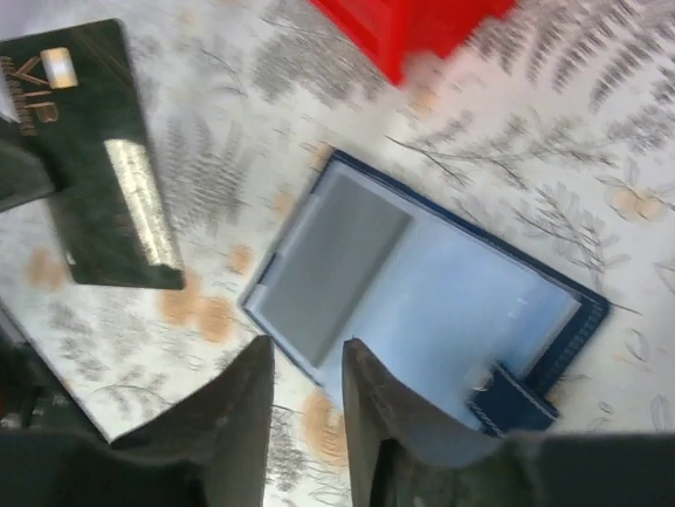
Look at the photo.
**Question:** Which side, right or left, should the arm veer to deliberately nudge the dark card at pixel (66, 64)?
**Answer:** Left

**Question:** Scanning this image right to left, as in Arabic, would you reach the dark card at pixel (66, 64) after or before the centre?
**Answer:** After

